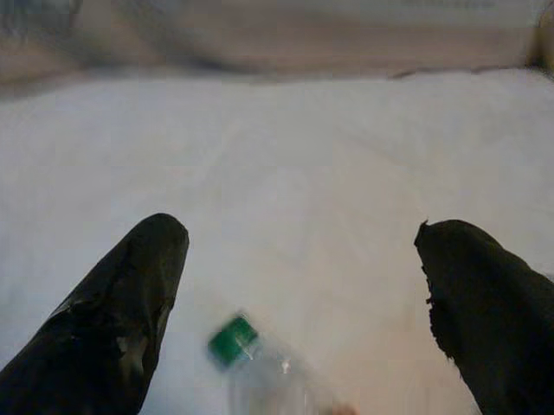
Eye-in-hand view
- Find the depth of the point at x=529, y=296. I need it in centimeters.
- Approx. 6.4 centimeters
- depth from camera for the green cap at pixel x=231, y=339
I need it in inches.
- Approx. 9.3 inches
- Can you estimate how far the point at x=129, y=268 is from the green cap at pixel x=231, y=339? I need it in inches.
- Approx. 7.2 inches
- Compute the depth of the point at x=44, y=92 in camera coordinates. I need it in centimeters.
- Approx. 33.4 centimeters
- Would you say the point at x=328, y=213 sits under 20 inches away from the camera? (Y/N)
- Y
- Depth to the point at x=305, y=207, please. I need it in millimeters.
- Approx. 351 millimeters
